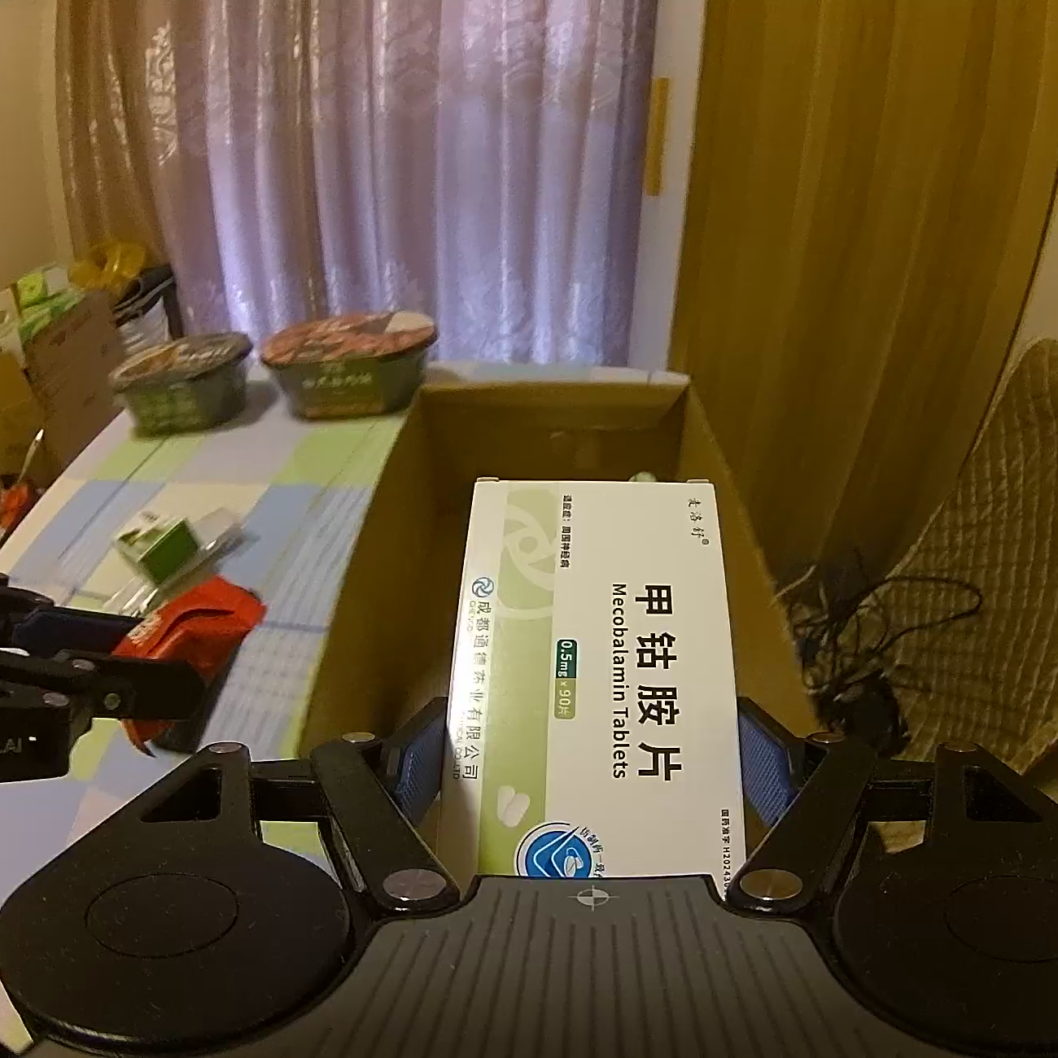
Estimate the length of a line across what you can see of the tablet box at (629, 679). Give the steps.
Physical size ≈ 6.3 cm
Endpoints: (450, 667), (736, 687)
Size in the image = √((736 − 450)² + (687 − 667)²) = 287 px
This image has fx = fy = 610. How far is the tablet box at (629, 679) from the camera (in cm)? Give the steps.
Distance from the camera = focal length × physical size ÷ size in the image = 610 × 6.3 ÷ 287 = 13.4 cm
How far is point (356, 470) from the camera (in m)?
0.577
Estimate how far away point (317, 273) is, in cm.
139.1
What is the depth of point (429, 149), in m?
1.238
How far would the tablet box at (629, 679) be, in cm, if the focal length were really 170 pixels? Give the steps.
Distance from the camera = focal length × physical size ÷ size in the image = 170 × 6.3 ÷ 287 = 3.7 cm
